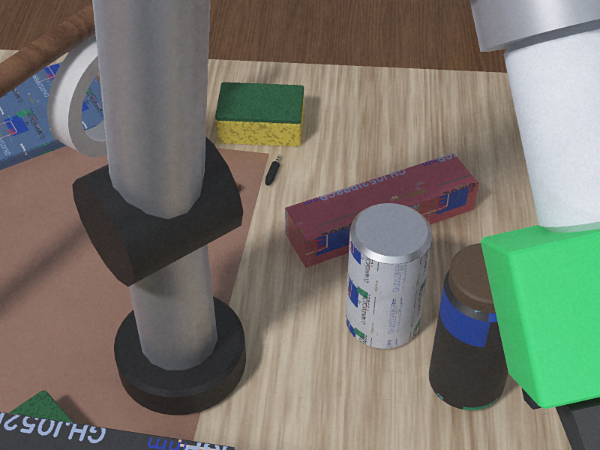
**Question:** What's the spatial distance between the plug at pixel (272,171) and the box at pixel (409,187)?
A: 146 millimeters
B: 102 millimeters
**Answer:** A

**Question:** Work out how far the box at pixel (409,187) is from the camera's viewpoint.
A: 1811 millimeters
B: 923 millimeters
C: 470 millimeters
D: 3556 millimeters
**Answer:** B

**Question:** Let me know whether the sponge at pixel (260,114) is farther from the camera than 400 millimeters.
A: Yes
B: No
**Answer:** A

**Question:** What's the distance between the can at pixel (387,274) and pixel (409,177)?
A: 193 millimeters
B: 99 millimeters
**Answer:** A

